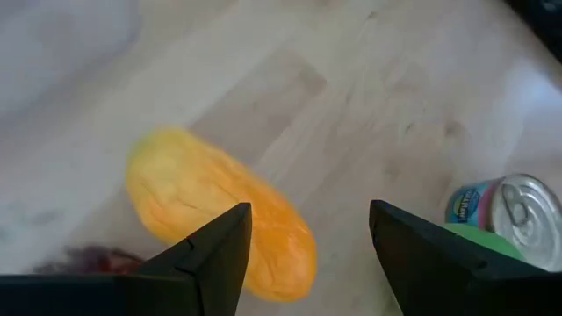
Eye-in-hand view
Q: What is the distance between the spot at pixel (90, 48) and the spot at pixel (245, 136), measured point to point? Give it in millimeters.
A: 107
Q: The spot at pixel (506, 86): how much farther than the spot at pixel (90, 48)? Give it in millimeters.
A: 132
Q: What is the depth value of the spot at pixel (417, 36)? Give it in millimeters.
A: 272
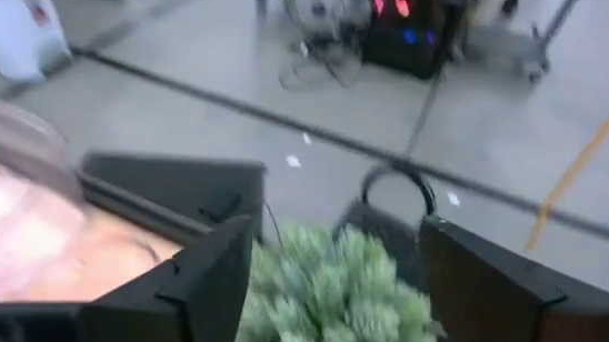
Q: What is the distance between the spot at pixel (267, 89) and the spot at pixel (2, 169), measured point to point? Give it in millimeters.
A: 1668
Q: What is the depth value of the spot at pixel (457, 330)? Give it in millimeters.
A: 84
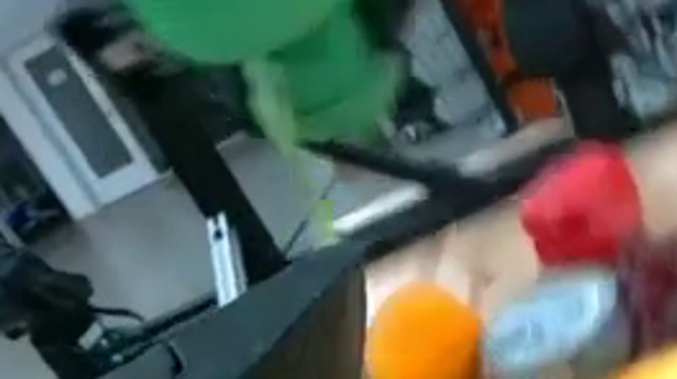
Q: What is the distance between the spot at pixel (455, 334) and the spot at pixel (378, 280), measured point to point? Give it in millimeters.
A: 281
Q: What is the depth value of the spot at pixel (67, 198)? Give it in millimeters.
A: 4884
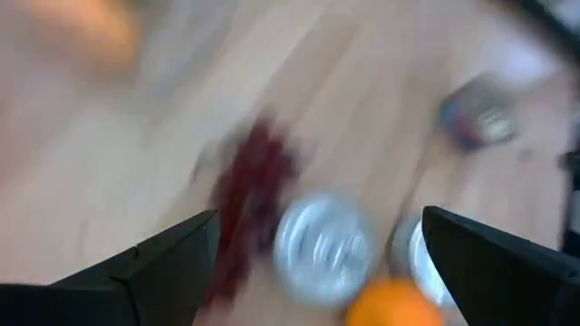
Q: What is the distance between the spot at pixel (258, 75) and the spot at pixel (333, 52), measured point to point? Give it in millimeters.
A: 97
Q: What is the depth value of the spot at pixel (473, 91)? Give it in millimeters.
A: 335
